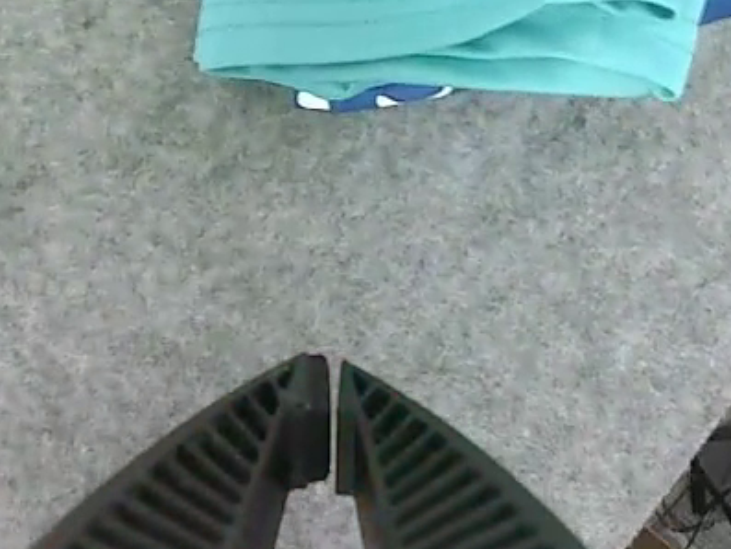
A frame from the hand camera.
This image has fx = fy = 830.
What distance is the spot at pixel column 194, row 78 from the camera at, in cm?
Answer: 26.8
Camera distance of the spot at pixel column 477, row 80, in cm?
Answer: 21.5
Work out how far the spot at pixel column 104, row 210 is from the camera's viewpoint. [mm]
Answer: 268
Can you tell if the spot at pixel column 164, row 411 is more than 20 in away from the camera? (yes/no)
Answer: no
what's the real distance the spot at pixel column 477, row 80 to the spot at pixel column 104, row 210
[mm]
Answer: 129
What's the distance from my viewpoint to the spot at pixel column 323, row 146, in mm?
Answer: 272
